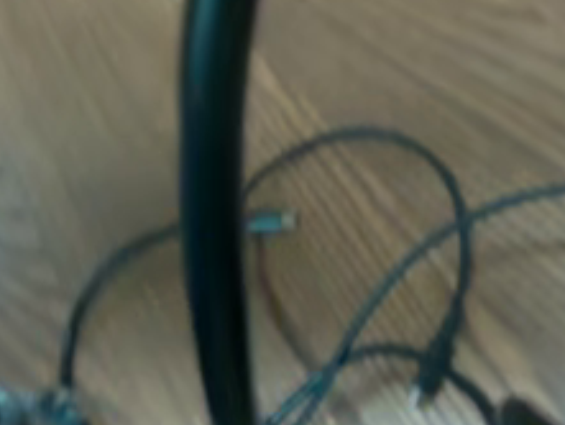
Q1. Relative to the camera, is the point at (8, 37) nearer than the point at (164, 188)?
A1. no

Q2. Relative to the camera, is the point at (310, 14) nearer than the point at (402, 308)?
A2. no

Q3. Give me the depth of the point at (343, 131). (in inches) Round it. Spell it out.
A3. seventeen inches

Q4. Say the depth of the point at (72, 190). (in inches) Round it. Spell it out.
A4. nineteen inches

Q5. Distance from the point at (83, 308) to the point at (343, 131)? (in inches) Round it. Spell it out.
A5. six inches

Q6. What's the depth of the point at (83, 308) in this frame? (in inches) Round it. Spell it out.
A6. seventeen inches

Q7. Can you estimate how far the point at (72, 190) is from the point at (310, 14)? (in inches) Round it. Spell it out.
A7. seven inches

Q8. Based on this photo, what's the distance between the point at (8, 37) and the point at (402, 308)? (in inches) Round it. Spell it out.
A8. thirteen inches

